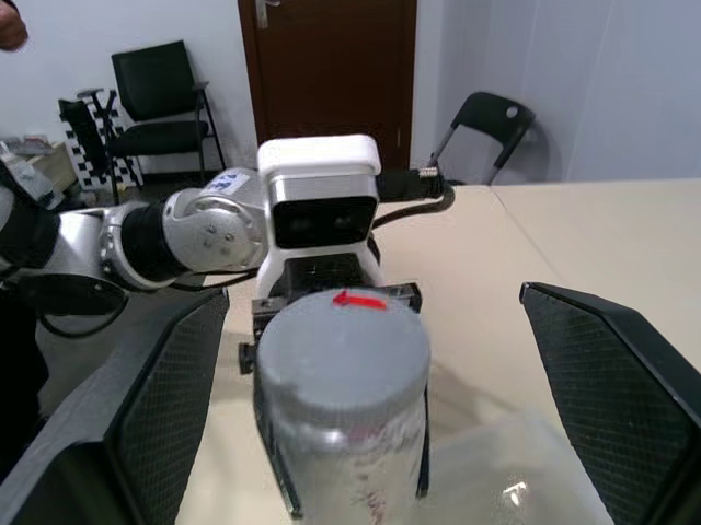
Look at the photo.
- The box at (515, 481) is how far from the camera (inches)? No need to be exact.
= 11
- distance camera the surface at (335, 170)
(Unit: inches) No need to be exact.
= 6
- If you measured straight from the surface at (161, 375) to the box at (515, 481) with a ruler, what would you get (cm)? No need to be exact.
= 28
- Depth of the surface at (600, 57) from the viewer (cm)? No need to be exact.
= 93
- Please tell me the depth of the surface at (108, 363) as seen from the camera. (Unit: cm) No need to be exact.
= 7
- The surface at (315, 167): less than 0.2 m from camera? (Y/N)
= Y
